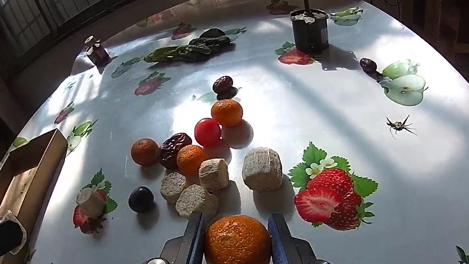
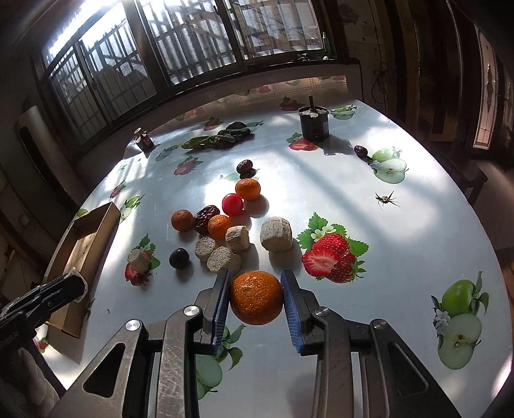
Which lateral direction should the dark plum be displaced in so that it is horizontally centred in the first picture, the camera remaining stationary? Right.
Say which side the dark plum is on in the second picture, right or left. Left.
